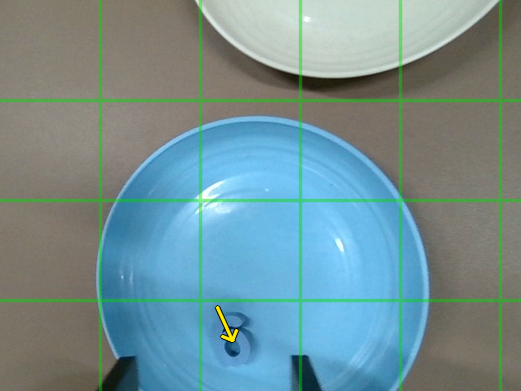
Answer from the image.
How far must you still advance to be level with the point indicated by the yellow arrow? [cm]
9.4 cm
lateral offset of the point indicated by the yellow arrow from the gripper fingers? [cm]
right by 0.7 cm
